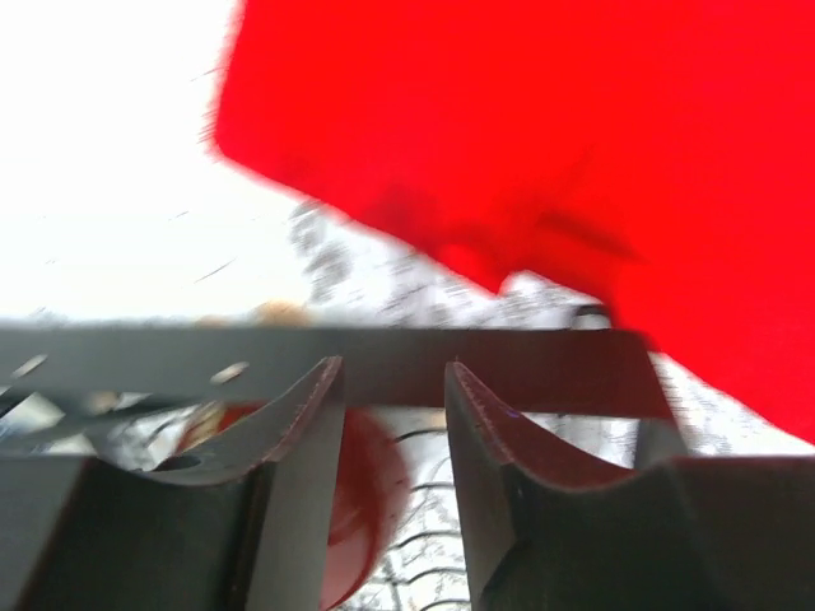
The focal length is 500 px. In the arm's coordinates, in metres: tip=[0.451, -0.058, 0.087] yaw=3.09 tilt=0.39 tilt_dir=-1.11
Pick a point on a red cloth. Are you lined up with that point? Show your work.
Red cloth: pixel (615, 149)
Where the gripper would land: (428, 268)
Error right in the image: about 0.063 m
Error up in the image: about 0.052 m
Image right, in the arm's axes = (cos(yaw), sin(yaw)) = (cos(3.09), sin(3.09)) = (-0.999, 0.052)
Image up, in the arm's axes = (-sin(yaw), cos(yaw)) = (-0.052, -0.999)
Move = error right * image right + error up * image up = 0.063 * (-0.999, 0.052) + 0.052 * (-0.052, -0.999) = (-0.066, -0.049) m
Goal = tip + move = (0.451, -0.058) + (-0.066, -0.049) = (0.385, -0.107) m
Distance to move = sqrt((-0.066)^2 + (-0.049)^2) = 0.082 m
Lined up (within 0.02 m)? 0.082 >= 0.02, so no
